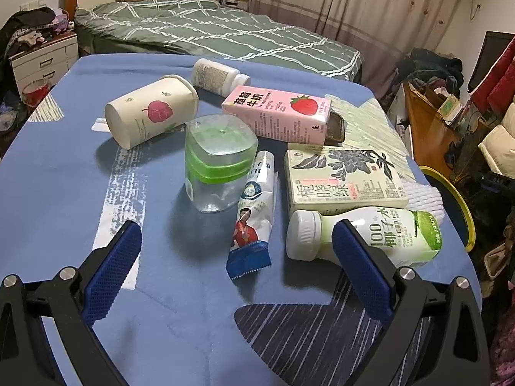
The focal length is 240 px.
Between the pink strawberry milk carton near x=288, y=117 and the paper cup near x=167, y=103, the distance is five inches.
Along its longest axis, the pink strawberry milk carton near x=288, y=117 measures five inches.
